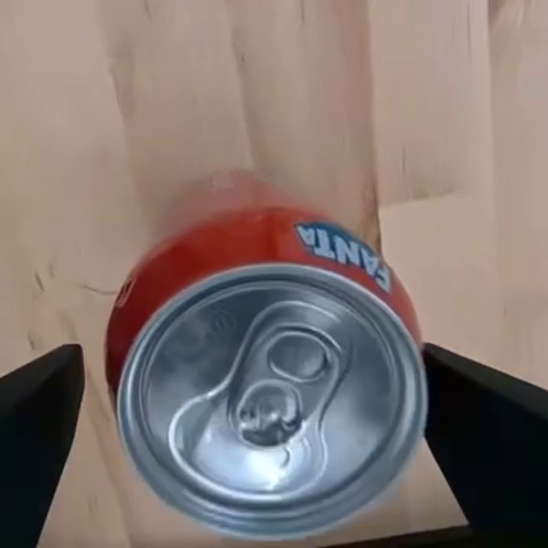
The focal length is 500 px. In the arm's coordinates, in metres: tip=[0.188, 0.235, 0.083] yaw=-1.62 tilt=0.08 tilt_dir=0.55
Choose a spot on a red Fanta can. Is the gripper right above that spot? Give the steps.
Red Fanta can: at (270, 382)
Going straight down, the gripper lands at: (251, 360)
Offset right in the image ≈ 0.003 m
Offset up in the image ≈ 0.007 m, ignoring height (the point only appears below the landing spot because of the viewpoint)
Image right, in the arm's axes = (cos(yaw), sin(yaw)) = (cos(-1.62), sin(-1.62)) = (-0.049, -0.999)
Image up, in the arm's axes = (-sin(yaw), cos(yaw)) = (0.999, -0.049)
Move = offset right × image right + offset up × image up = 0.003 × (-0.049, -0.999) + 0.007 × (0.999, -0.049) = (0.007, -0.003) m
Goal = tip + move = (0.188, 0.235) + (0.007, -0.003) = (0.195, 0.232) m
Distance to move = √(0.007² + (-0.003)²) = 0.008 m
Lined up (within 0.02 m)? 0.008 < 0.02, so yes
